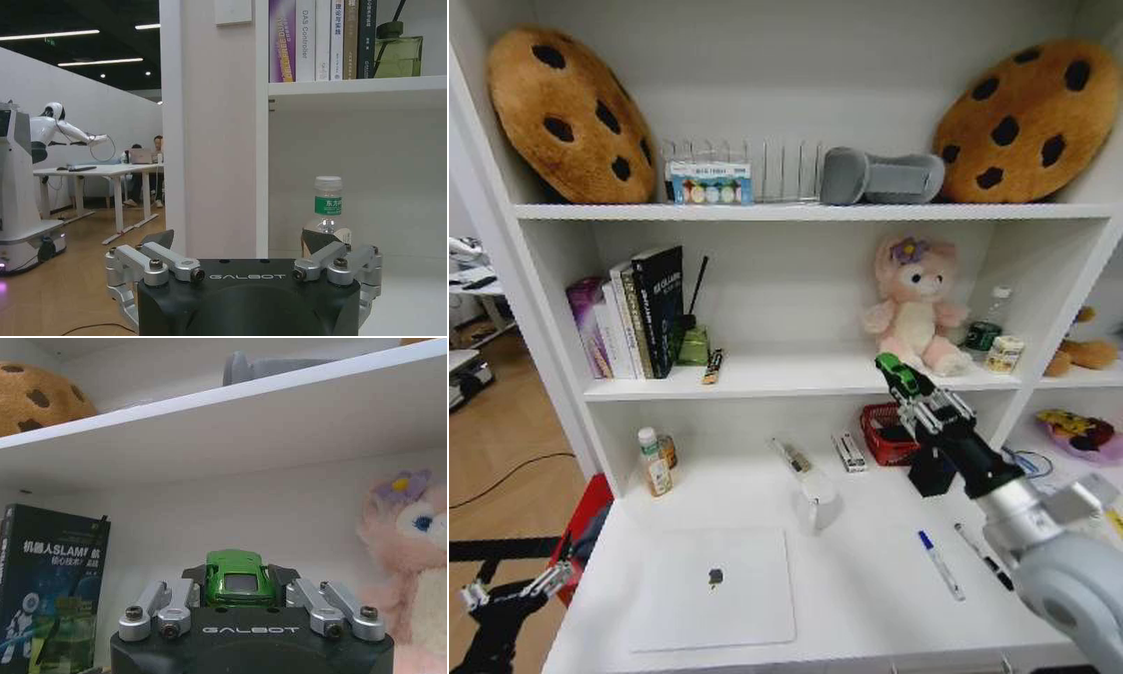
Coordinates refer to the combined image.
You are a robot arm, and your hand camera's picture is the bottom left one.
Is the gap between the camera and the point at column 39, row 480 smaller than 400 millimetres? Answer: No.
i need the depth for the point at column 112, row 591 Answer: 665 millimetres.
How far is the point at column 273, row 516 from me, looking through this camera? Answer: 573 millimetres.
Compute the depth of the point at column 393, row 607 in camera coordinates. Answer: 380 millimetres.
